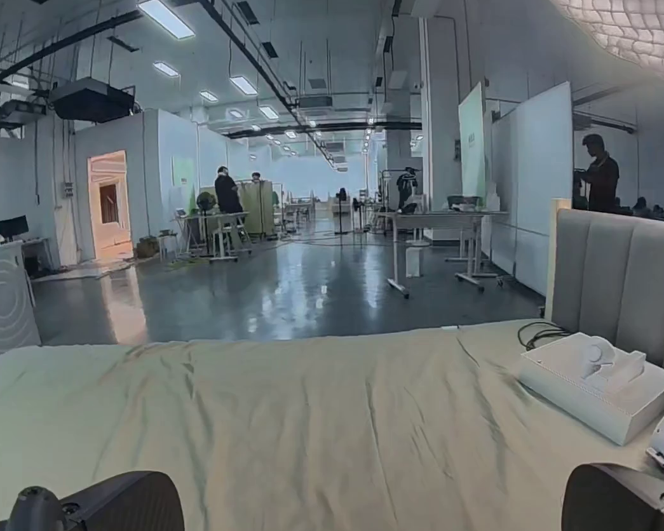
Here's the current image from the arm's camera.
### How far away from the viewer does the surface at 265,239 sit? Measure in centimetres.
about 676.6 cm

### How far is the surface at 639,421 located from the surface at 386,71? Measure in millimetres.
about 7754 mm

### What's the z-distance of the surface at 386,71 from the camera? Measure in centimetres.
about 684.0 cm

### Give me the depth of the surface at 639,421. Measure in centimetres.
about 41.4 cm

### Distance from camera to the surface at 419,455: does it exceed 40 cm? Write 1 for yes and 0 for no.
1

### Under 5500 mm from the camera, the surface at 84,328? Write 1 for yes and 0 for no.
1

